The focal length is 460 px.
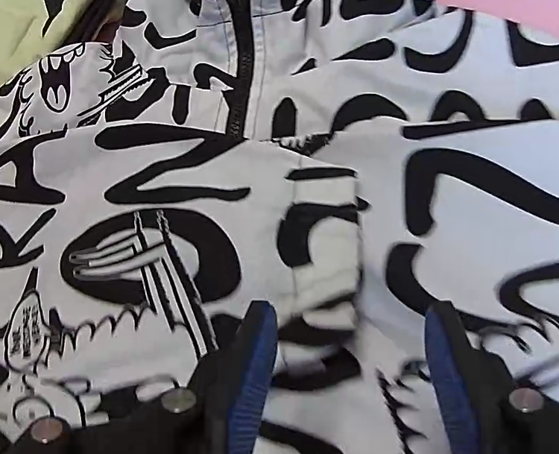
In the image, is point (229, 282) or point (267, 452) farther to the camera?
point (229, 282)

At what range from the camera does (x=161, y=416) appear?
3.14 inches

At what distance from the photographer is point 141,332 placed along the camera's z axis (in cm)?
21.2

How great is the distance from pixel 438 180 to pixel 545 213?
0.059 meters

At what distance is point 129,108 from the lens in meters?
0.313

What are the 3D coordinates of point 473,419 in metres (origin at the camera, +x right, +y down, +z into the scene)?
(0.035, 0.037, 0.076)

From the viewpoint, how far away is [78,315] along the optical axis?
0.225m

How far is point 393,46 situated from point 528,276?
170 millimetres

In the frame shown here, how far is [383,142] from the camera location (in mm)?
247

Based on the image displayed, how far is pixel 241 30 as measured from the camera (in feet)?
1.009

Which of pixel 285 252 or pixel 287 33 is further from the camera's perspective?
pixel 287 33

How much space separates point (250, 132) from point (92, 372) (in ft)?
0.559

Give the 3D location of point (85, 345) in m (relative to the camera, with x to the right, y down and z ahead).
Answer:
(-0.100, 0.060, 0.213)

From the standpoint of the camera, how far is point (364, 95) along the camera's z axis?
0.876 feet

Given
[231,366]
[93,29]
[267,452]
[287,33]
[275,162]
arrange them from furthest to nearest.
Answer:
[93,29]
[287,33]
[275,162]
[267,452]
[231,366]

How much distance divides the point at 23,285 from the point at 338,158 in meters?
0.214

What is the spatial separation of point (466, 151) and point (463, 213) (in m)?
0.036

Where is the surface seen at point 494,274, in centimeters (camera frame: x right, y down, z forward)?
(10.0, 2.4, 19.7)

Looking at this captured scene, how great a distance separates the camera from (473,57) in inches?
10.22

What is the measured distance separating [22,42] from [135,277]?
1.080 ft

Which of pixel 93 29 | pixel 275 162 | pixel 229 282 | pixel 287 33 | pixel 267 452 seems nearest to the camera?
pixel 267 452

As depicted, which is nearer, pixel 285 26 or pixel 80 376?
pixel 80 376

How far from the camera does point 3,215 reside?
29.4 cm
